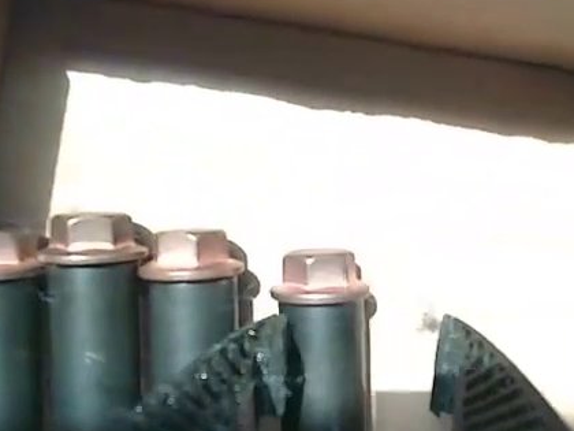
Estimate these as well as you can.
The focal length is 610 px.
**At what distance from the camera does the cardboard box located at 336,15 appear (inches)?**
5.1 inches

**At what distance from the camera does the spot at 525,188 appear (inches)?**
5.5 inches

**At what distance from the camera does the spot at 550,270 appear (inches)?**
5.6 inches

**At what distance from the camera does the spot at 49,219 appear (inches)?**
5.5 inches

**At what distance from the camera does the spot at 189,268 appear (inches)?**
4.8 inches

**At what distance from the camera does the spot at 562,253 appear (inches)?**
5.6 inches

